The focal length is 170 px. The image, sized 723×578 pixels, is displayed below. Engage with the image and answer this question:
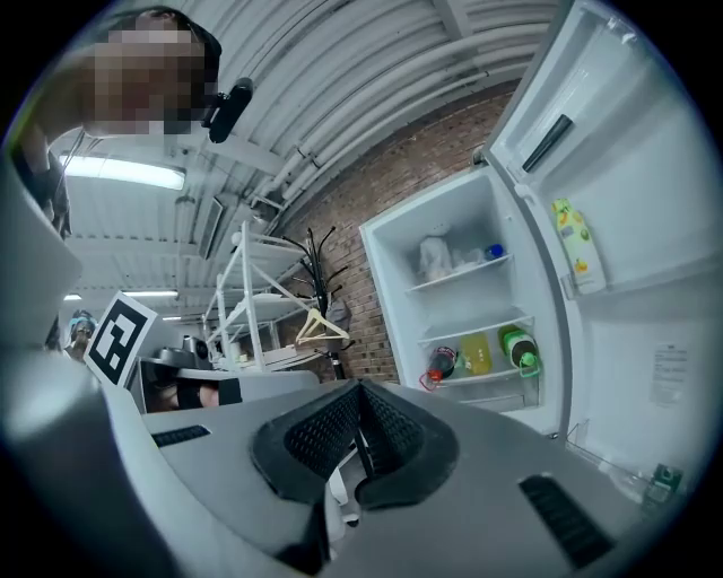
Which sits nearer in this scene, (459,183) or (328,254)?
(459,183)

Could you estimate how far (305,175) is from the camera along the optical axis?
4.362 ft

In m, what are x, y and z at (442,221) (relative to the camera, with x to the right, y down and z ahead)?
(0.312, -0.265, 0.595)

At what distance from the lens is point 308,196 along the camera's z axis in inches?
67.09

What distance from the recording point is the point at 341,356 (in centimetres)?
139.0

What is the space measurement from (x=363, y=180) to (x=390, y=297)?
1217mm

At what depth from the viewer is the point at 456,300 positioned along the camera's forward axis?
796mm

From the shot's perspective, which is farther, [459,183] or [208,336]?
[208,336]

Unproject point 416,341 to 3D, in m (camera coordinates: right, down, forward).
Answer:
(0.209, 0.192, 0.617)

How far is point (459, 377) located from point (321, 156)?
173.5 centimetres

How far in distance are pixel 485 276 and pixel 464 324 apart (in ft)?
0.84

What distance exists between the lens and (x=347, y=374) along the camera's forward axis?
1.36 metres

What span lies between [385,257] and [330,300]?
40.2 centimetres

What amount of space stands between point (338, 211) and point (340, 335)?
1139 mm

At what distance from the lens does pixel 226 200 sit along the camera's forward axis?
58.18 inches

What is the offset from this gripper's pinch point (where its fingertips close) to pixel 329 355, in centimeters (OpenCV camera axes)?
(-16.9, 30.5, 80.7)

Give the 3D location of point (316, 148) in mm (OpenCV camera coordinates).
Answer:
(-376, -1222, 1196)

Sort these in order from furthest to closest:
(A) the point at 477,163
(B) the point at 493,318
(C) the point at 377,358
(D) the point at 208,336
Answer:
(D) the point at 208,336
(C) the point at 377,358
(B) the point at 493,318
(A) the point at 477,163

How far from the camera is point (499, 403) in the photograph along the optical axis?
1.383 ft

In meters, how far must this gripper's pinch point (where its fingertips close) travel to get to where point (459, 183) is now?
0.57

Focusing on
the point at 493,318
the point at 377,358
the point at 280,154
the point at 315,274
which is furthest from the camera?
the point at 280,154

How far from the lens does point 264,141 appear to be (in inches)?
47.55

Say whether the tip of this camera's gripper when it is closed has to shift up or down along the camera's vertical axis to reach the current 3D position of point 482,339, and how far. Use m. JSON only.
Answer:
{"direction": "down", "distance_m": 0.123}

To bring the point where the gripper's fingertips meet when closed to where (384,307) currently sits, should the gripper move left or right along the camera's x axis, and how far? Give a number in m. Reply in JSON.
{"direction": "right", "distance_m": 0.085}

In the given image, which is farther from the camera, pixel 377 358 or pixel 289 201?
pixel 289 201

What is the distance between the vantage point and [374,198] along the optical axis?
1229mm

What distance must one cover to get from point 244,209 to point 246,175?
15.80 inches
